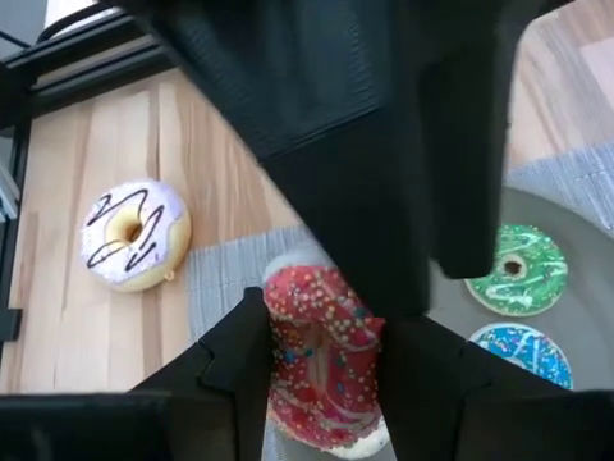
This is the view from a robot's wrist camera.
Query: What is the depth value of the red-iced sprinkled donut seen at <321, 338>? Answer in mm. Just the number.
Result: 86
Query: What's the camera depth reading for pixel <230, 246>? Answer in mm. Just the number.
Result: 290
Query: How far into the scene is pixel <519, 160>, counting from the camera? Answer in mm. Just the number.
Result: 266
Query: At what distance from the camera does pixel <284, 316> appear? Answer in mm. Just the number.
Result: 87
Query: From where the camera is, is pixel <301, 234> the more distant one compared to pixel <363, 224>? Reply YES or NO.
Result: YES
